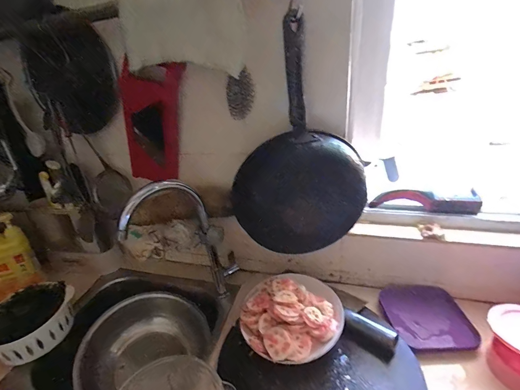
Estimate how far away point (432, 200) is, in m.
0.64
